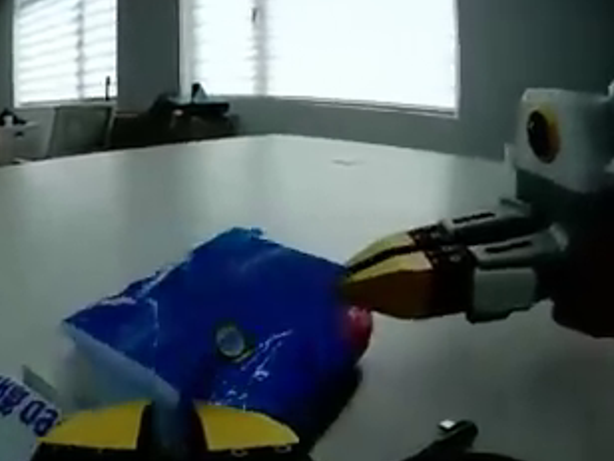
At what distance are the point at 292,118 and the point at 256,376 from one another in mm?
2570

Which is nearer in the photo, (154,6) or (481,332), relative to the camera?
(481,332)

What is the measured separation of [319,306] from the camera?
0.209 meters

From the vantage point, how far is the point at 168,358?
0.426 ft

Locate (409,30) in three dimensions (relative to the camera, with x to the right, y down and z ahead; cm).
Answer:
(65.4, -110.0, 219.2)

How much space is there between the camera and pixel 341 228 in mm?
496

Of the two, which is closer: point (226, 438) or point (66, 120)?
point (226, 438)

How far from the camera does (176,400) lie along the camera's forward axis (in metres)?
0.118

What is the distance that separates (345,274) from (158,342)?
122 mm

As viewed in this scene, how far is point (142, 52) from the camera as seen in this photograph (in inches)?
117.40

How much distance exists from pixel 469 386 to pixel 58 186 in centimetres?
64.5

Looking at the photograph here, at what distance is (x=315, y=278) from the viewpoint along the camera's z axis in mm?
221

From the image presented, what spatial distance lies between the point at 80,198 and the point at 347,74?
85.70 inches

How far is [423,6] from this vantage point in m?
2.112

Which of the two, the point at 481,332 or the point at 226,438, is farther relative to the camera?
the point at 481,332

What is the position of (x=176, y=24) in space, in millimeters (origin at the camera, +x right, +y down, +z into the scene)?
(-906, -1546, 2783)

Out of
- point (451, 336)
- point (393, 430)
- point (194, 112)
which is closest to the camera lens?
point (393, 430)

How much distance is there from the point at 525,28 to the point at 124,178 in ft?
6.862

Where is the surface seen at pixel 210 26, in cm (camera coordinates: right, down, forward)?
(-64.1, -149.0, 277.9)

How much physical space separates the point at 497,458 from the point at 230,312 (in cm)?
13.5

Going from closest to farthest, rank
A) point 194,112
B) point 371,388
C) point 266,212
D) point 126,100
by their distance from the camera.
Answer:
point 371,388 → point 266,212 → point 194,112 → point 126,100

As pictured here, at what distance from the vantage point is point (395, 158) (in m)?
1.153

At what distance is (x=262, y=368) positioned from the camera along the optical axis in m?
0.151
